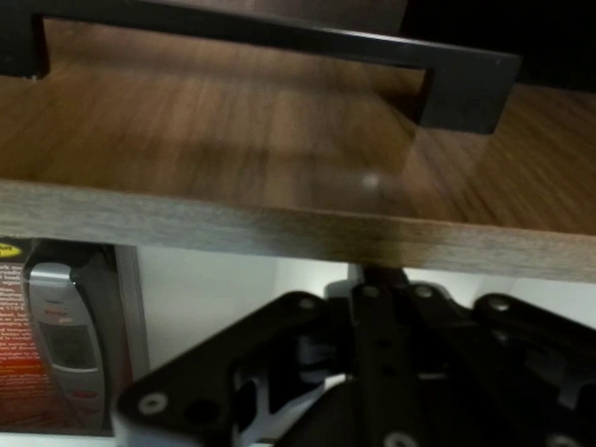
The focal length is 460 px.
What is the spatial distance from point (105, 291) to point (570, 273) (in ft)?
0.752

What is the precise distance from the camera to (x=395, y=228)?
135mm

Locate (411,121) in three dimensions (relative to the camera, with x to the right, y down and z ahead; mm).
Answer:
(48, -44, 196)

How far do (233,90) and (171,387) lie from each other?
0.443 ft

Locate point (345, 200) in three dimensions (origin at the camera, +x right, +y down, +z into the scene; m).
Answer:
(0.014, -0.007, 0.138)

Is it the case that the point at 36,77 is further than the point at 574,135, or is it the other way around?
the point at 574,135

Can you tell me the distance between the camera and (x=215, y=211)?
0.128m

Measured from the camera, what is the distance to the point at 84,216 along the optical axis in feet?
0.411

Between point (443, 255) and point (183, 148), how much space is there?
0.292 feet

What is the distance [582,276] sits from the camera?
0.150 m

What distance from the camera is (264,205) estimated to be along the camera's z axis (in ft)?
0.425

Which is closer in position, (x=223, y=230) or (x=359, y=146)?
(x=223, y=230)

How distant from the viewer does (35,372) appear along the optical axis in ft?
1.049

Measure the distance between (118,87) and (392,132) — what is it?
0.358ft

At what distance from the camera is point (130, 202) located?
124 mm

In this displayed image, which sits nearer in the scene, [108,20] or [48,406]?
[108,20]

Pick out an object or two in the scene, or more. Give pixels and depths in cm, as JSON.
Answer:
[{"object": "packaged thermometer", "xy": [66, 336], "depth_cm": 26.0}]

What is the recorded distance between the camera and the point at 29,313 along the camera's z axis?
249 millimetres
